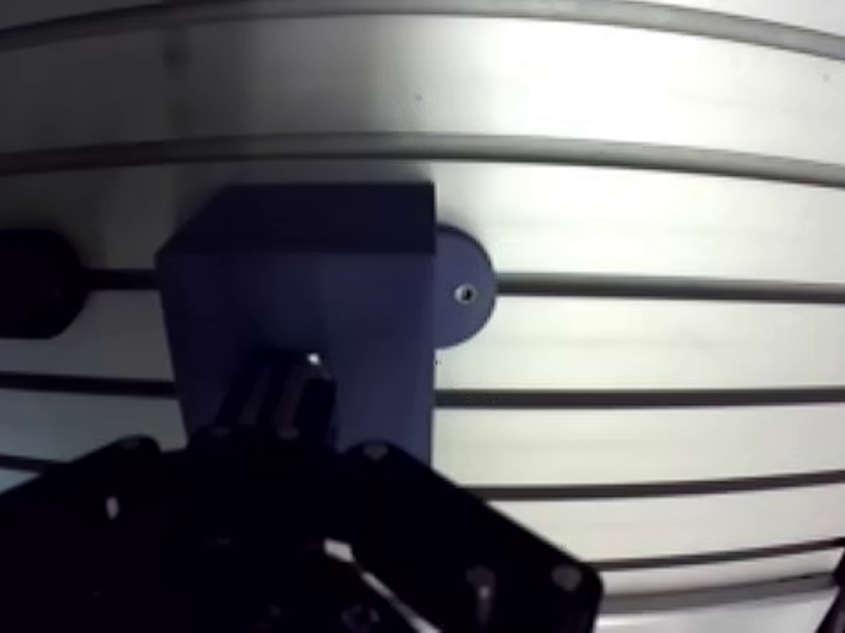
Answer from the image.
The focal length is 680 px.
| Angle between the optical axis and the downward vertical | 26 deg |
